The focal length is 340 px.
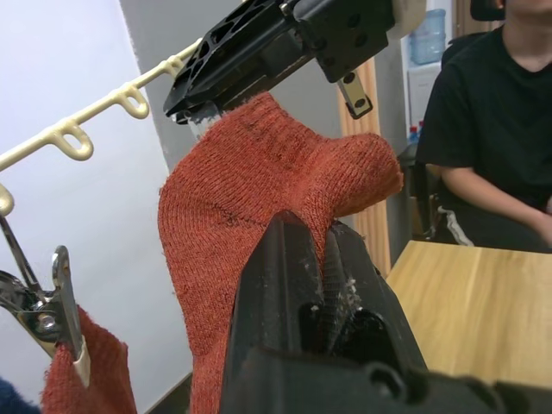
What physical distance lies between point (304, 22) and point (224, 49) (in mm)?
31

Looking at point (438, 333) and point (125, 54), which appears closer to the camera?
point (438, 333)

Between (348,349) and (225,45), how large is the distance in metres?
0.111

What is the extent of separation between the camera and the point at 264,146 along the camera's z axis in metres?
0.115

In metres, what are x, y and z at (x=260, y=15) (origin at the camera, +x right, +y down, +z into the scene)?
(-0.006, -0.069, 0.121)

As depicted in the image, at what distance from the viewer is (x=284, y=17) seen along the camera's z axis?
0.120m

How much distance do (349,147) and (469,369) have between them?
1.033ft

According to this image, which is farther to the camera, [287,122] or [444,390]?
[287,122]

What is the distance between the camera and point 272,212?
108 mm

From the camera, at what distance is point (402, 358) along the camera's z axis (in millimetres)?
58

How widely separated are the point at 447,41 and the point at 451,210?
2.491ft

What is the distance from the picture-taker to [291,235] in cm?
7.8

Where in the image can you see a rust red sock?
[107,373]

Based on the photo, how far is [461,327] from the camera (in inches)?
13.92

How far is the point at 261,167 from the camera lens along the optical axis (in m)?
0.114

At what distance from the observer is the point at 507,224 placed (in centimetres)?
86.6

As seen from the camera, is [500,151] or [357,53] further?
[500,151]

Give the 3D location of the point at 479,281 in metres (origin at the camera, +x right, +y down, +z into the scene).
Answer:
(0.240, 0.089, 0.397)
